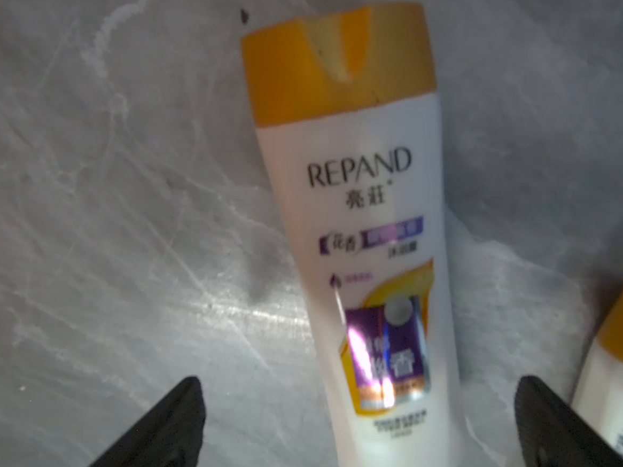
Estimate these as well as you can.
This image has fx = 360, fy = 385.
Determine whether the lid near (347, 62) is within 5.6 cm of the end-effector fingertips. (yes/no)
No

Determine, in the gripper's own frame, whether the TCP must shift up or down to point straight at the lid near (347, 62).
Up

